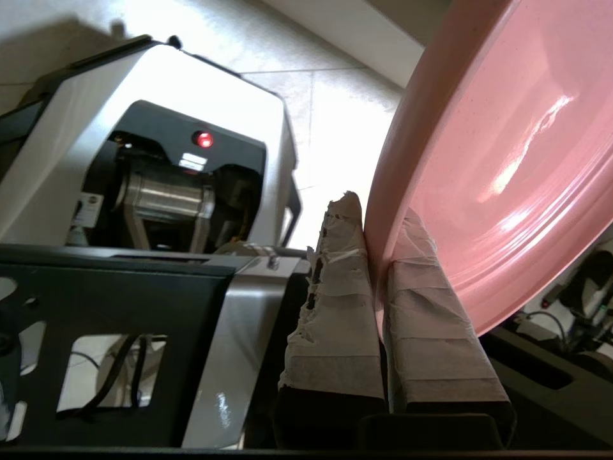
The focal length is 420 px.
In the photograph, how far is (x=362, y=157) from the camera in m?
1.286

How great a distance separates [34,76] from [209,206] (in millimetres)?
387

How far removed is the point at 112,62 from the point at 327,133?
2.077 ft

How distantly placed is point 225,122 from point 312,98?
0.411m

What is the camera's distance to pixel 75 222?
72.4 cm

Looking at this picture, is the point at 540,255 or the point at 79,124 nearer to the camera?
the point at 540,255

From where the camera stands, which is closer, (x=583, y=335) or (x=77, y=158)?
(x=77, y=158)

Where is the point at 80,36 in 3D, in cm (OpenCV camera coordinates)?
(-42.1, -36.3, 80.0)

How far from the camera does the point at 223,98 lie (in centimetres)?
73.6

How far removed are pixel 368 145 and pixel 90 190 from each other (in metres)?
0.809

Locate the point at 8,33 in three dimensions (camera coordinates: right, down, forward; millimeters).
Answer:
(-514, -341, 751)

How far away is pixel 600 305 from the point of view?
102.51 inches

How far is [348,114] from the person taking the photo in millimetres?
1188

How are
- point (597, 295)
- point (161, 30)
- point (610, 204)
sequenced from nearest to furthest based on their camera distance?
point (610, 204) → point (161, 30) → point (597, 295)

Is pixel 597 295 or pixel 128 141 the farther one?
pixel 597 295

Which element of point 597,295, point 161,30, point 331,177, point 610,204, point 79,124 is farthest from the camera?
point 597,295

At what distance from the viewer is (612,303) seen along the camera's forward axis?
9.006 ft

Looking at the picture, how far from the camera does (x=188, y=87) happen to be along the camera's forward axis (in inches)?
27.75

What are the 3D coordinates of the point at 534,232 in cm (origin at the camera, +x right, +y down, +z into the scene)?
(11.5, 0.1, 19.8)

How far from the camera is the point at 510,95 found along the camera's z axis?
15.3 cm

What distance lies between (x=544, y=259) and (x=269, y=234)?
720mm

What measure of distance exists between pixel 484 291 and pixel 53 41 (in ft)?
2.907

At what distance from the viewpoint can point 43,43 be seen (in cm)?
77.8
